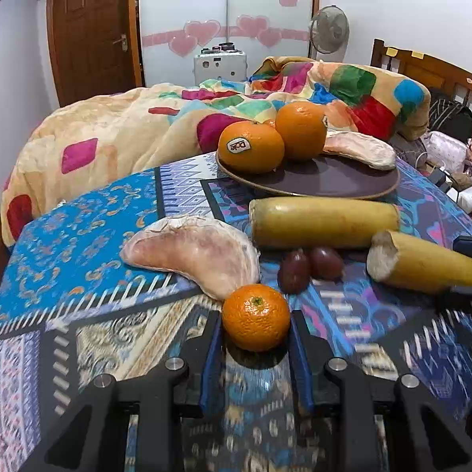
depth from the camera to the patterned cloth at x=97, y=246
0.177 m
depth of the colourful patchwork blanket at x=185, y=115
0.401 m
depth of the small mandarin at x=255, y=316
0.105 m
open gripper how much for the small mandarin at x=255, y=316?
0.031 m
